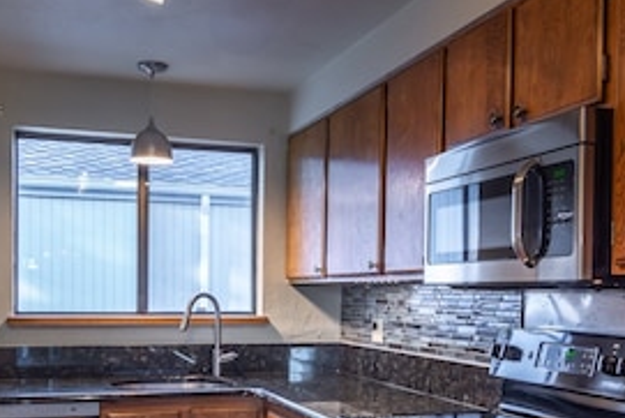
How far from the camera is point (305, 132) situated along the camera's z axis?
3.87 metres

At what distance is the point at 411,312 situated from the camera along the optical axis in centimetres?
334

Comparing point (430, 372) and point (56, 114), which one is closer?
point (430, 372)

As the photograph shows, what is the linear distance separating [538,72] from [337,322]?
2.32 meters

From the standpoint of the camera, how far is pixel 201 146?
163 inches

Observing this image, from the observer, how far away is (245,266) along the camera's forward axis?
415 centimetres

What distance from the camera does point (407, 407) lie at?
8.83 feet

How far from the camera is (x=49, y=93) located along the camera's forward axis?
385 cm

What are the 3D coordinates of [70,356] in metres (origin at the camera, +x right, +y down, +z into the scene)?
(-1.17, 0.72, 3.69)

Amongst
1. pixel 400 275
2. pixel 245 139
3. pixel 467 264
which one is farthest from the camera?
pixel 245 139

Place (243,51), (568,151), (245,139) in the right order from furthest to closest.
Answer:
(245,139) > (243,51) > (568,151)

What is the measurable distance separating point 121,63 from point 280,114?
900 mm

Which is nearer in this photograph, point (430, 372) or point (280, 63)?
point (430, 372)

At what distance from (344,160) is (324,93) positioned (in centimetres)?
49

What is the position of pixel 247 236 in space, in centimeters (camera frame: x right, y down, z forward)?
(-35, 16, 419)

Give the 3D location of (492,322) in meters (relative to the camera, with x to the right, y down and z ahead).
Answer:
(0.64, 0.40, 2.70)

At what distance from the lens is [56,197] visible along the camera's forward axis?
3897 millimetres

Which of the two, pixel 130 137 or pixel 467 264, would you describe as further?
pixel 130 137

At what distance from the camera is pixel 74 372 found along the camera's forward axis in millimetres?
3687

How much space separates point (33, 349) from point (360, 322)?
1.60 metres

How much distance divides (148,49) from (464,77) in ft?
5.12

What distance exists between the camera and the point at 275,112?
419 cm

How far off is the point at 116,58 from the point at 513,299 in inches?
81.9
